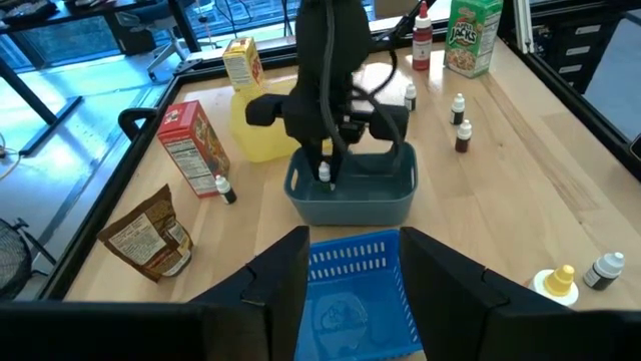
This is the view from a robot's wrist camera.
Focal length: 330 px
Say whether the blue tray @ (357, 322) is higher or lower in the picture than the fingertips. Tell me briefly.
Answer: In the picture, the blue tray @ (357, 322) appears lower than the fingertips.
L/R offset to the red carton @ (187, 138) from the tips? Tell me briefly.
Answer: It's 0.183 m to the left.
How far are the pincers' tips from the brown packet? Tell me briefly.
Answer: It measures 0.318 m.
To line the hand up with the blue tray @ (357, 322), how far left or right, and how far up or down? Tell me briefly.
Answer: About 0.023 m to the right and 0.184 m down.
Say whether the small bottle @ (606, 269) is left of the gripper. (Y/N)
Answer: N.
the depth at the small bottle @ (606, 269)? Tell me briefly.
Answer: 0.288 m from the camera.
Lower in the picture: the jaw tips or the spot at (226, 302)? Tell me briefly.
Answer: The spot at (226, 302) is lower in the picture.
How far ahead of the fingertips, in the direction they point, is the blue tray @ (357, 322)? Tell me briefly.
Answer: Around 0.159 m forward.
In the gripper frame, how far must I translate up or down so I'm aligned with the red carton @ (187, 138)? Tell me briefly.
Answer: It's 0.030 m down.
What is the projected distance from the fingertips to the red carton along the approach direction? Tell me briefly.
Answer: About 0.305 m, forward only.
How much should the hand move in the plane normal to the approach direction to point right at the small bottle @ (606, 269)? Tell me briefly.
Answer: Move 0.243 m to the right and 0.115 m down.
